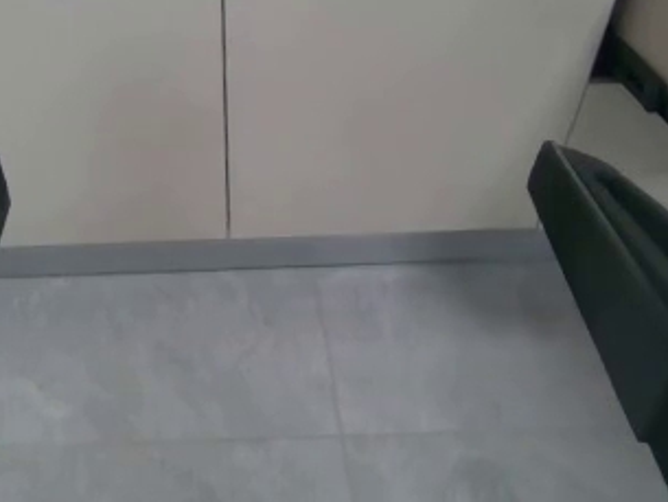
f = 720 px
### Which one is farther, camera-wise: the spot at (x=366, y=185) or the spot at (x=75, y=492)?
The spot at (x=366, y=185).

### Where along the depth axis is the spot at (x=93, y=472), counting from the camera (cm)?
Depth: 76.1 centimetres.

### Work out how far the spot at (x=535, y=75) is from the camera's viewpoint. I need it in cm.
It's 81.6 centimetres away.

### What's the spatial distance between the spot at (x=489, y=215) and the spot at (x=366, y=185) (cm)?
Around 17.9 centimetres.

